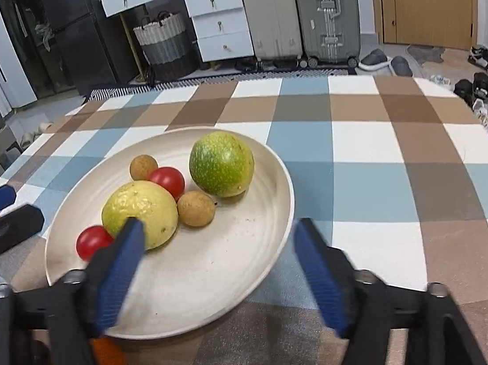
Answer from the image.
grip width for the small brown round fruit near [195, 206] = 27 millimetres.
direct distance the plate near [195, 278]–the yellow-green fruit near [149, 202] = 61 millimetres.
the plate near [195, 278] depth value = 170 millimetres.
